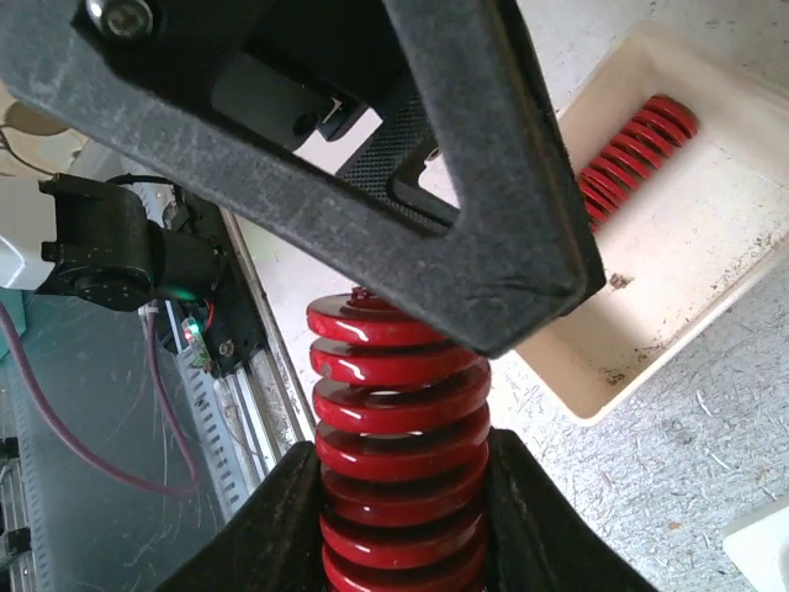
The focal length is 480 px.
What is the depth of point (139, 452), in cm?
50.1
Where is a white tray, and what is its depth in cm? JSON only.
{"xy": [699, 234], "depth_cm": 24.2}
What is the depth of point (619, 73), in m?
0.219
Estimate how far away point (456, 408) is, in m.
0.078
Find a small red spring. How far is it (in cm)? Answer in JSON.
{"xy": [401, 394], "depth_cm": 7.9}
